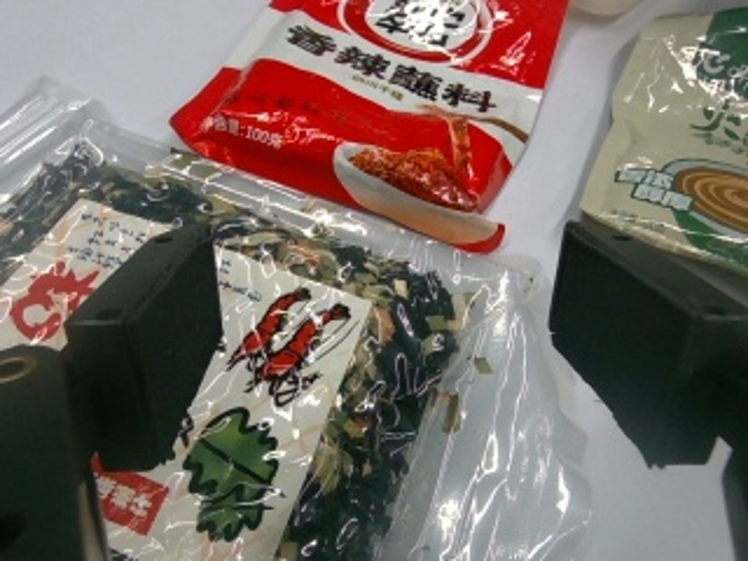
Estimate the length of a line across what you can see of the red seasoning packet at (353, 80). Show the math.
Physical size ≈ 15.3 cm
Edge pixels: (240, 49), (530, 130)
Size in the image = sqrt((530 - 240)^2 + (130 - 49)^2) = 301 px
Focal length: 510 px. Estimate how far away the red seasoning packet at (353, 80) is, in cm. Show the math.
Depth = focal length * physical size / size in the image = 510 * 15.3 / 301 = 25.9 cm
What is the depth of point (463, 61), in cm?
27.3
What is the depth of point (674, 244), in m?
0.212
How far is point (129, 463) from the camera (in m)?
0.079
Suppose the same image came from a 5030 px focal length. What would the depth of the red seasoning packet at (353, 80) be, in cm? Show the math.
Depth = focal length * physical size / size in the image = 5030 * 15.3 / 301 = 255.7 cm
